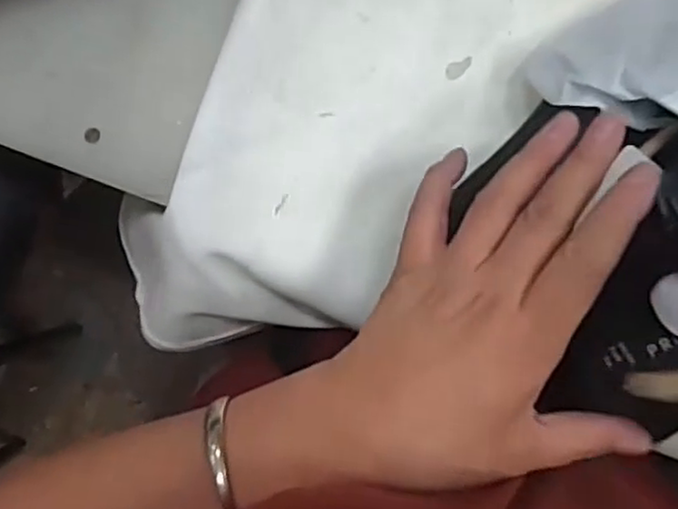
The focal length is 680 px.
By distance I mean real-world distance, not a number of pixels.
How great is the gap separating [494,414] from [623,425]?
0.07 metres

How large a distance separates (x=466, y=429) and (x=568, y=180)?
0.354 ft

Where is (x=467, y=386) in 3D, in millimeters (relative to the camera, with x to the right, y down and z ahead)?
(49, 50, 273)

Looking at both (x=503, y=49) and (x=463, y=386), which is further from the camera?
(x=503, y=49)

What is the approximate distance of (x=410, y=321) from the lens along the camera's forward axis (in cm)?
28.8

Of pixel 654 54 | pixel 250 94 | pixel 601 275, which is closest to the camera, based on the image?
pixel 601 275

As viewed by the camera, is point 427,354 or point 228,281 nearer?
point 427,354

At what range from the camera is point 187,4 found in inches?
15.18

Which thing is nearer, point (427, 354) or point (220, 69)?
point (427, 354)

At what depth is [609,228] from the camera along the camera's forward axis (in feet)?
0.87

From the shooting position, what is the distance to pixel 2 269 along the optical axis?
556 millimetres

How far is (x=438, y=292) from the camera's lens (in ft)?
0.95

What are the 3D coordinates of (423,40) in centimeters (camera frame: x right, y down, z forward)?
(4.9, -12.5, 38.8)

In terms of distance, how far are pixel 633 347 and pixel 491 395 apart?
4.55 inches

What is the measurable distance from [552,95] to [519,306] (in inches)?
4.96

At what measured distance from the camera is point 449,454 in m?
0.28

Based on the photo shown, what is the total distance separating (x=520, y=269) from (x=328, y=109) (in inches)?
6.13

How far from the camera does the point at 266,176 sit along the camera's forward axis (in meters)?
0.38

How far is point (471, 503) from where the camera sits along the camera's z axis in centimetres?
26.2

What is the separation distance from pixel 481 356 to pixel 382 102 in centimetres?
17.2

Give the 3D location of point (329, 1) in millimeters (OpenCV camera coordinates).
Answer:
(-6, -146, 377)

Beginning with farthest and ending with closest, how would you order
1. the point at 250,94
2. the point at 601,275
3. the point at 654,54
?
the point at 250,94, the point at 654,54, the point at 601,275

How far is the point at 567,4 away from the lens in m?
0.39
